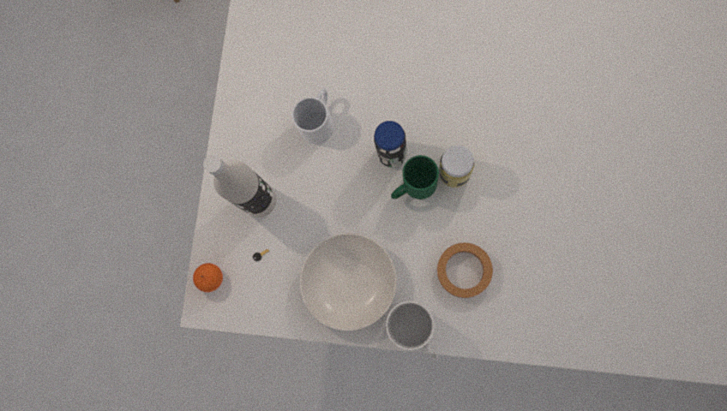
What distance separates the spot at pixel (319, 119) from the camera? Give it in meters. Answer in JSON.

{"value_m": 1.30}

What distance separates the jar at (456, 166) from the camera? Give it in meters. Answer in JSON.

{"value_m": 1.16}

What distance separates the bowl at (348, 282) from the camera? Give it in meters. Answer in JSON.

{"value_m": 1.22}

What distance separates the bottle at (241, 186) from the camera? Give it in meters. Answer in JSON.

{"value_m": 1.07}

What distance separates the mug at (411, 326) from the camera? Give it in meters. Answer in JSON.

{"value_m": 1.20}

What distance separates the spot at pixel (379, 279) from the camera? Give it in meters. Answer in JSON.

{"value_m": 1.21}

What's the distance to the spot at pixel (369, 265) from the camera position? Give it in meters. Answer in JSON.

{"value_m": 1.23}

